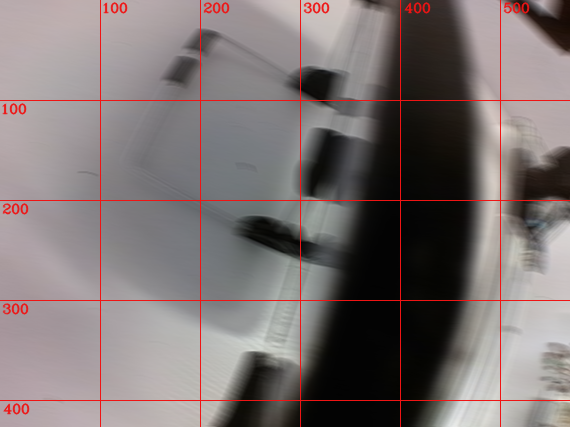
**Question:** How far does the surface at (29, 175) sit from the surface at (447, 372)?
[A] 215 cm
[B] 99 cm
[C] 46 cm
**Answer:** C

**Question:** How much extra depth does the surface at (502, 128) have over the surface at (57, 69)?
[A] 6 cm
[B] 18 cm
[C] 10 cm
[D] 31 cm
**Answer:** D

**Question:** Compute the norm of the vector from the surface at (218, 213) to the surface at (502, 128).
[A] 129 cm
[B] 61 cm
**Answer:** B

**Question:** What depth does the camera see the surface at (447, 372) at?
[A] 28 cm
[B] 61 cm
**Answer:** A

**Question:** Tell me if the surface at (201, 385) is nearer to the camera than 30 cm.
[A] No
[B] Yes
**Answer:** B

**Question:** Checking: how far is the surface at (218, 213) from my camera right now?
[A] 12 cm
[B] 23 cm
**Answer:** B

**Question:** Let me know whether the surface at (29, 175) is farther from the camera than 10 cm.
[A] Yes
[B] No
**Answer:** A

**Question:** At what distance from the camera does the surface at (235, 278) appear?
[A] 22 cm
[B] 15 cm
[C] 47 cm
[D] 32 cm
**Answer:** A

